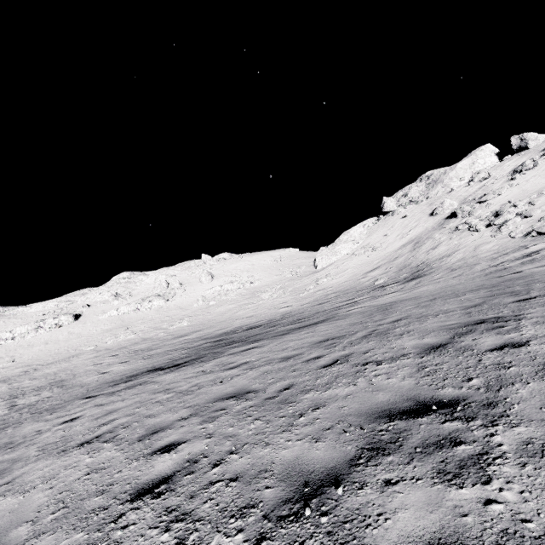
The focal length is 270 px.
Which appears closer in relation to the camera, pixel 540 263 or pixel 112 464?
pixel 112 464

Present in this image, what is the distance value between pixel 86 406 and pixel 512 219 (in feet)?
106

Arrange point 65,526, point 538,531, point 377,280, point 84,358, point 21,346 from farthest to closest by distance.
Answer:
point 21,346 → point 84,358 → point 377,280 → point 65,526 → point 538,531

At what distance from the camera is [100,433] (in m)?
6.56

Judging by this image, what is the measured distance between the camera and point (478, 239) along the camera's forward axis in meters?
24.8

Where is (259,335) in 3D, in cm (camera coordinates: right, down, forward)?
(-82, 389, 1695)

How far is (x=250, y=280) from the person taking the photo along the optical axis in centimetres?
5066

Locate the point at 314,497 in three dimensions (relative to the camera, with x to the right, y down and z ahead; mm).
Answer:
(372, 1987, 2404)

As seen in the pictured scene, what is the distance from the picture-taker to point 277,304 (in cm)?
3506

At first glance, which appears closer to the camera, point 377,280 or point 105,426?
point 105,426

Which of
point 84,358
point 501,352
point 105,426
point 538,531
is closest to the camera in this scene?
point 538,531

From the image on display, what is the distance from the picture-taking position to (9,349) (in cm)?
4006

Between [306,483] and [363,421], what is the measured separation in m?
1.18

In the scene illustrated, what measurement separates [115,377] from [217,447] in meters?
15.7

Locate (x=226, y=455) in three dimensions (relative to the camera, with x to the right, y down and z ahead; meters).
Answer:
(-0.61, 2.41, 3.60)

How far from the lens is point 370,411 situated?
11.9ft

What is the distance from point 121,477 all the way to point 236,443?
183 centimetres

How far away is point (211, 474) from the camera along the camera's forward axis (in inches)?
129

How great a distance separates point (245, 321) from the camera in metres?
29.7

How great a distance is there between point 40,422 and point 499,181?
46407 millimetres

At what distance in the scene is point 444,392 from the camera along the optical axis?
11.7 ft

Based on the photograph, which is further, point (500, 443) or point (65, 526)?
point (65, 526)

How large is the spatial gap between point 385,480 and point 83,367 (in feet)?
104
